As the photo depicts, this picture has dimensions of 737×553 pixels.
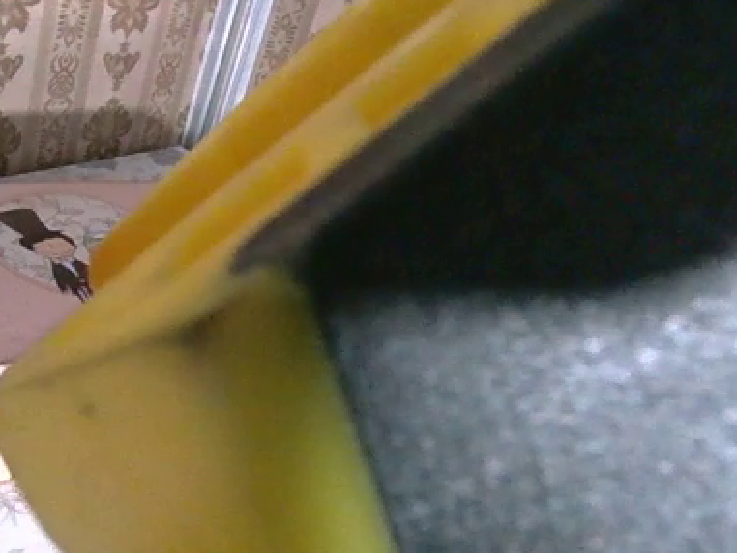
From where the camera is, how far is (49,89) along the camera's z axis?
26.33 inches

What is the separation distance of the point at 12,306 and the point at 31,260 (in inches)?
1.89

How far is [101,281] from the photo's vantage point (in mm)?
83

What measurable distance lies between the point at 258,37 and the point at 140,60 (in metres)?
0.145

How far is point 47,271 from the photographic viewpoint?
417 mm

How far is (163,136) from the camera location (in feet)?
2.773

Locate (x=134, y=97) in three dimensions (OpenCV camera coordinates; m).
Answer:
(-0.245, -0.187, 0.772)

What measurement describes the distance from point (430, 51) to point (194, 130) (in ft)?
2.866

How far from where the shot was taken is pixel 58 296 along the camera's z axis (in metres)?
0.401

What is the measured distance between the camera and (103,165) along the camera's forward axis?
0.738m

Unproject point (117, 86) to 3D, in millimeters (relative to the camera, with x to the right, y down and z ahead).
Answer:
(-253, -192, 741)

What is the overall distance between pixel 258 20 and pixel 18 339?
561 millimetres

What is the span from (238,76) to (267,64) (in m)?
0.037

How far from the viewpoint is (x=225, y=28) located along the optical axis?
82.2 cm

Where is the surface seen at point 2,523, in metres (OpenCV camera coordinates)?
(-0.187, 0.126, 0.368)

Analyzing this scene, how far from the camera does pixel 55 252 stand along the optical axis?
435mm

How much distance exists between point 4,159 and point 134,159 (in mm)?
143

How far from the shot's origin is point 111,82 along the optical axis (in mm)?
732
